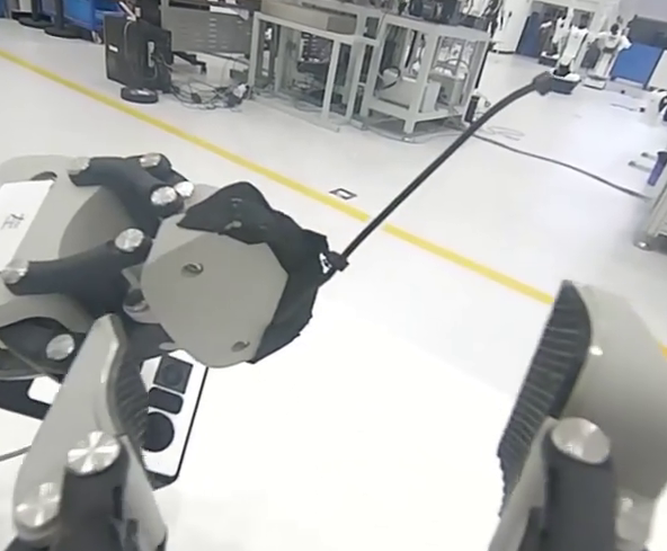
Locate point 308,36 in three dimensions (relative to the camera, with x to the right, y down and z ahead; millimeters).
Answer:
(-213, -1938, 4187)

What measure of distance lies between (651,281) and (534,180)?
1295mm

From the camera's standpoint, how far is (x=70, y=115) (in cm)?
297.1

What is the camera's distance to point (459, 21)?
392.2 cm

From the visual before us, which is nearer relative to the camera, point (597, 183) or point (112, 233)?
point (112, 233)

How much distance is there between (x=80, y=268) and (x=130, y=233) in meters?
0.016

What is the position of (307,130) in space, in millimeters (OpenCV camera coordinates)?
(-191, -1010, 3587)

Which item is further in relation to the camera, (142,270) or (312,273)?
(312,273)

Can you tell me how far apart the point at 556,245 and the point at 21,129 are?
9.381ft

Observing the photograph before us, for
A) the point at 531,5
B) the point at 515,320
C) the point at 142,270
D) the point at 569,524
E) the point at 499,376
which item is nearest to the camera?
the point at 569,524

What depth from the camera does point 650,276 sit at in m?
2.521

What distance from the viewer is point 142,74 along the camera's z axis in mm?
3584

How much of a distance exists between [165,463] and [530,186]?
3561mm

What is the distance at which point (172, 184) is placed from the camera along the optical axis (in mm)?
166

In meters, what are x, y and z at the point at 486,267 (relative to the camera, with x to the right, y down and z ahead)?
(0.687, -0.028, 2.283)

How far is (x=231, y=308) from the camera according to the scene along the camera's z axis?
145mm

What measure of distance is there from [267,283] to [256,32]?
4.383 m

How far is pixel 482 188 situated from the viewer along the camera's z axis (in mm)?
3203

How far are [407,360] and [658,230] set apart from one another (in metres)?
2.903

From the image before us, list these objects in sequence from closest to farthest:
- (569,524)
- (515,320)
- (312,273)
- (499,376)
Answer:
(569,524)
(312,273)
(499,376)
(515,320)

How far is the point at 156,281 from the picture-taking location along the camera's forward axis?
128mm

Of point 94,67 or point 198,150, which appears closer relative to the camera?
point 198,150

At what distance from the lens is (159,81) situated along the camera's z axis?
12.105ft
